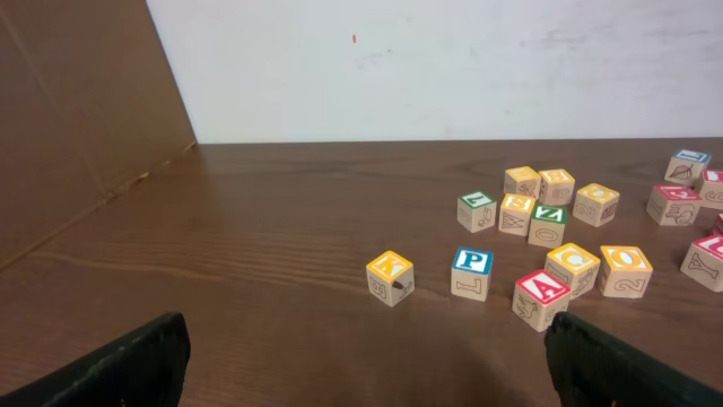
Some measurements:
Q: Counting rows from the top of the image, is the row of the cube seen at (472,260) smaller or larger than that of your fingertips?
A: The row number is smaller for the cube seen at (472,260).
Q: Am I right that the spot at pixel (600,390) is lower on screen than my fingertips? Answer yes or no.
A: Yes.
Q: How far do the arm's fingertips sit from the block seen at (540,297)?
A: About 218 mm straight-line.
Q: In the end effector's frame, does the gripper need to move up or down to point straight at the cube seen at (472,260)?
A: You'd move down.
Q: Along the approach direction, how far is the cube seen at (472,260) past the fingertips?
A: It's 186 mm.
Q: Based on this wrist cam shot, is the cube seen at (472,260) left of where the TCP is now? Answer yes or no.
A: no
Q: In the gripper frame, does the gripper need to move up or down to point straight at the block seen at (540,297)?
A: Move the gripper down.
